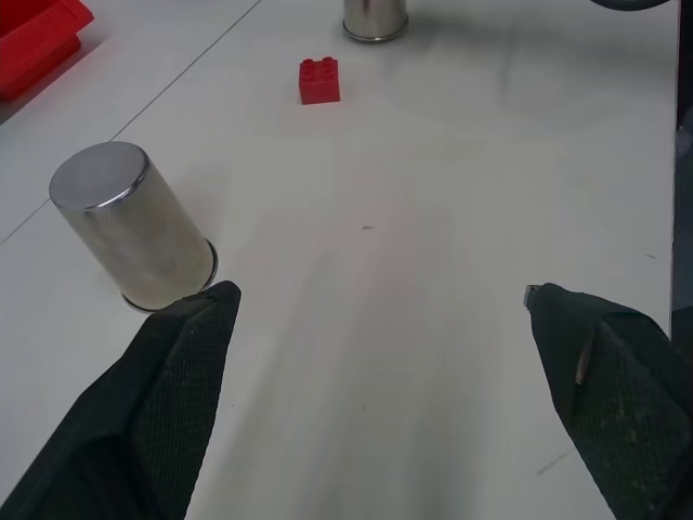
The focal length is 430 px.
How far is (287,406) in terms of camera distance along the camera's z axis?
207 mm

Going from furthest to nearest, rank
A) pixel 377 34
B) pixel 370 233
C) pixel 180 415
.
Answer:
1. pixel 377 34
2. pixel 370 233
3. pixel 180 415

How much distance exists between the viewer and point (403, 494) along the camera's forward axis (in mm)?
182

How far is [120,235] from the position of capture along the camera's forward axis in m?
0.20

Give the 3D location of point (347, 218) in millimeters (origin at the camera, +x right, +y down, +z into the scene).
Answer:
(0, -28, 275)

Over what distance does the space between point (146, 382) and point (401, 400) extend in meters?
0.16

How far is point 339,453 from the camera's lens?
0.634ft

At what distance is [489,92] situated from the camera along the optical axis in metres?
0.33

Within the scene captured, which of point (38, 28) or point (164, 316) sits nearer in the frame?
point (164, 316)

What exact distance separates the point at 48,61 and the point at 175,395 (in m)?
0.49

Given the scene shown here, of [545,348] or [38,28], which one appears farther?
[38,28]

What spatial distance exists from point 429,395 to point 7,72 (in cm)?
43.8

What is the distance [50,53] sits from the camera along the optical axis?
410mm

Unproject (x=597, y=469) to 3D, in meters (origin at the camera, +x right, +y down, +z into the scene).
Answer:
(0.044, 0.037, 0.075)

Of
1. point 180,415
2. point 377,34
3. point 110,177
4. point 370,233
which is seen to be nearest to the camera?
point 180,415

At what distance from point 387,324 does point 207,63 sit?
1.032 feet

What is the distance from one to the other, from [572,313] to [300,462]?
5.98 inches

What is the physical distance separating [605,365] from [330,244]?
204 millimetres

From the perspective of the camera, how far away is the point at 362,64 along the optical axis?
36.1 cm

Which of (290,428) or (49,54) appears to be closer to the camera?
(290,428)

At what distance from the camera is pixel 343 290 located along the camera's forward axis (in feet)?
0.80

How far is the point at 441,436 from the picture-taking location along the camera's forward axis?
192 millimetres

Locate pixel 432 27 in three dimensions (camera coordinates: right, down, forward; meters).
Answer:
(0.076, -0.208, 0.375)
